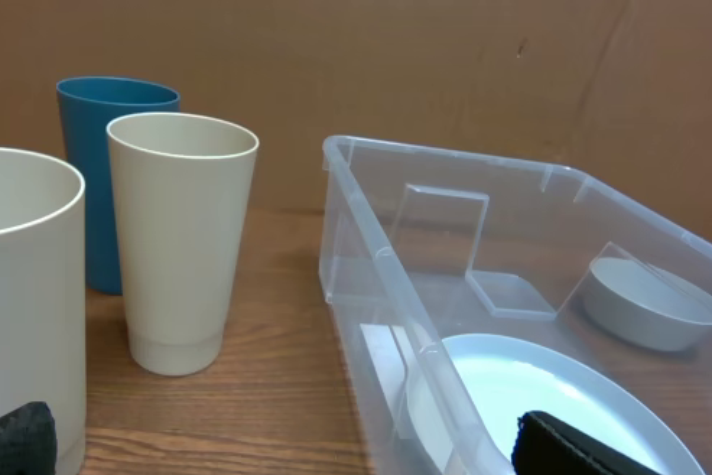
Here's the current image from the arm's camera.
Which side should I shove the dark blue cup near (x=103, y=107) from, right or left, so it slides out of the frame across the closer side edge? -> right
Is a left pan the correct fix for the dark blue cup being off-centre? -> yes
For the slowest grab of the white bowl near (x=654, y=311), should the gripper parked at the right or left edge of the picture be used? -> left
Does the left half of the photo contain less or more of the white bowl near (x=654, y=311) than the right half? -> less
